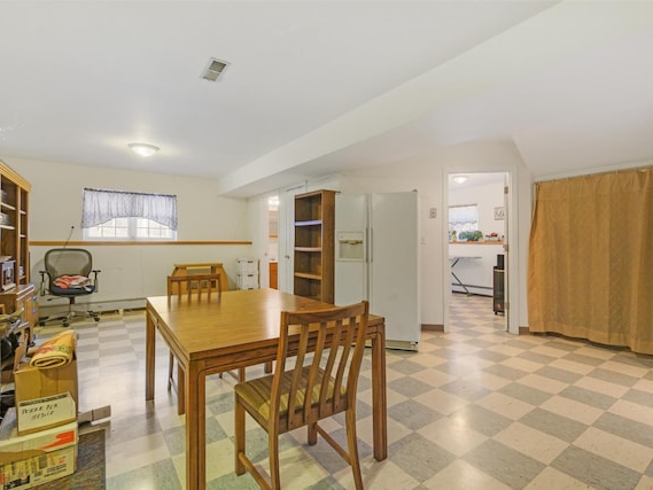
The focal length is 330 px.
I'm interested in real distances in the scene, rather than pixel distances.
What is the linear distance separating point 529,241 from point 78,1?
4.51m

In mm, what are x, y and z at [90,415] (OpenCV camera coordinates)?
(-1460, 1058, 2091)

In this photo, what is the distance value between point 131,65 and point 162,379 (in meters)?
2.40

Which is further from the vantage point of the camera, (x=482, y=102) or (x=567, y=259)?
(x=567, y=259)

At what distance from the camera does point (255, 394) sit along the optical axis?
154 centimetres

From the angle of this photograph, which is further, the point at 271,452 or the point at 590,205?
the point at 590,205

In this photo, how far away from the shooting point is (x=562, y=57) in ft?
5.49

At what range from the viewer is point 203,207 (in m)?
6.49

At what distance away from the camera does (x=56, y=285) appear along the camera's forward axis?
4.58 m

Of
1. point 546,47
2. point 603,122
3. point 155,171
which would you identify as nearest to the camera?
point 546,47

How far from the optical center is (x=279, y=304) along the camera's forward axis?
223 centimetres

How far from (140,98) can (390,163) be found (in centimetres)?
279

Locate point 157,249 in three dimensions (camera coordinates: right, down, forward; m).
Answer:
(-2.97, 0.08, 5.92)

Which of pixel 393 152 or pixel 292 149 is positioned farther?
pixel 292 149

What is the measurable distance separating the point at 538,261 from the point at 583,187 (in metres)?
0.93

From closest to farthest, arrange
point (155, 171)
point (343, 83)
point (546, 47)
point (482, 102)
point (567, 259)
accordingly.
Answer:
point (546, 47) < point (482, 102) < point (343, 83) < point (567, 259) < point (155, 171)

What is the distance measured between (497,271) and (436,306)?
1523 mm

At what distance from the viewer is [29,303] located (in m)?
3.61

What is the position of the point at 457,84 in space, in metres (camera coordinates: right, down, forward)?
(0.87, -1.06, 2.16)

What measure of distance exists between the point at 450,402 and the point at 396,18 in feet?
8.11

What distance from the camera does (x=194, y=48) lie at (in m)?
2.12

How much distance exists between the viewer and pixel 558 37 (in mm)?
1680

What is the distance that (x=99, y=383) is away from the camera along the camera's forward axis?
2710mm
